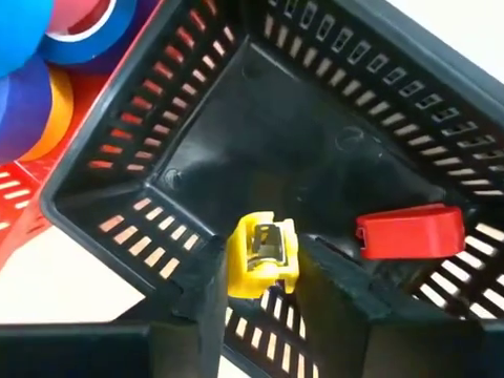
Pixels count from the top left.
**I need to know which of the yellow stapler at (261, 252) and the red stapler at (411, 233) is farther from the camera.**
The red stapler.

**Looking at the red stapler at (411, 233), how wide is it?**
0.8 in.

